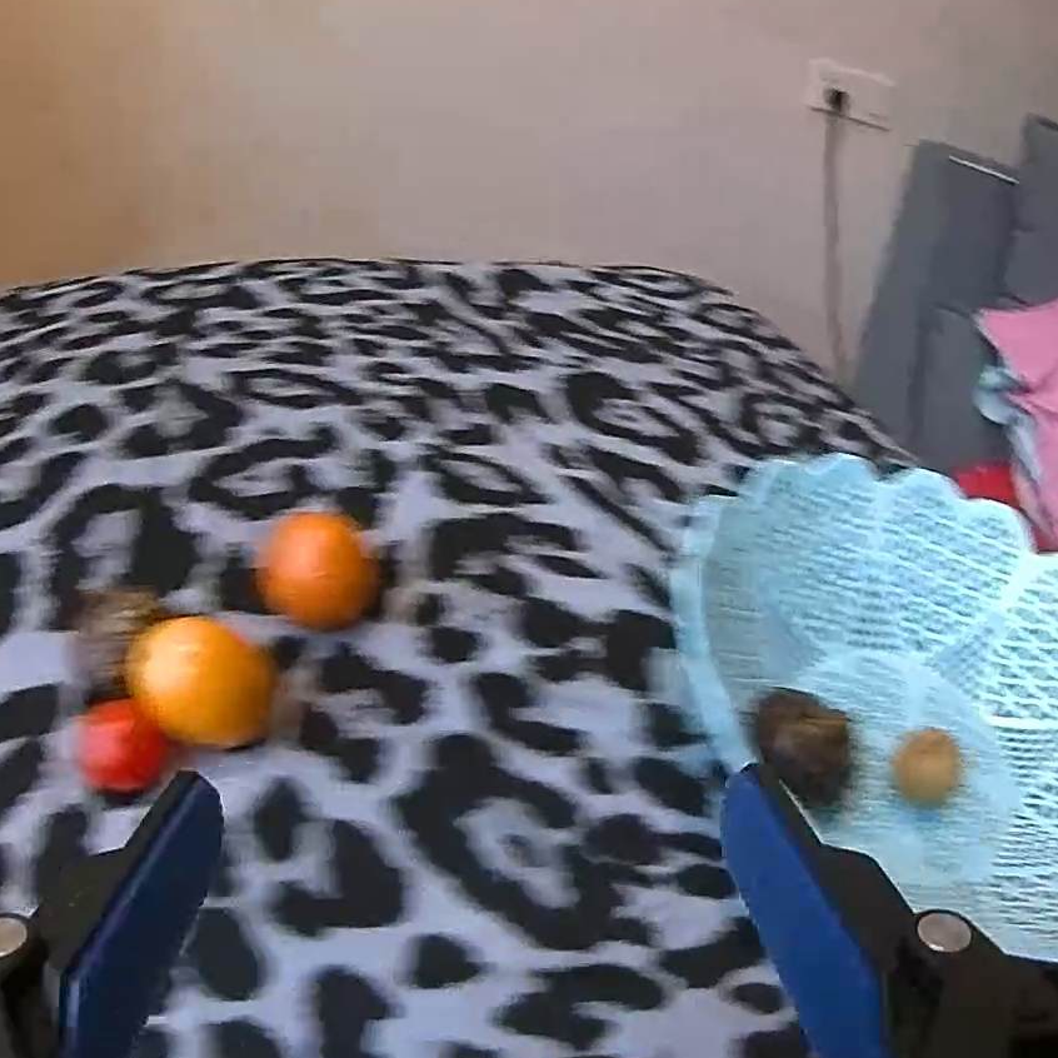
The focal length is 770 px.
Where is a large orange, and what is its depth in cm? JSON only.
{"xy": [315, 573], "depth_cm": 24.9}
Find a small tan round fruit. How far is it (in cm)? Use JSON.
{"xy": [927, 764], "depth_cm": 21.6}
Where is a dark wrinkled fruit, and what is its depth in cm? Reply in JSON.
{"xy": [802, 737], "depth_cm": 21.4}
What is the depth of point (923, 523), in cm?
28.6
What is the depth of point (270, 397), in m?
0.369
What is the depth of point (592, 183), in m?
1.109
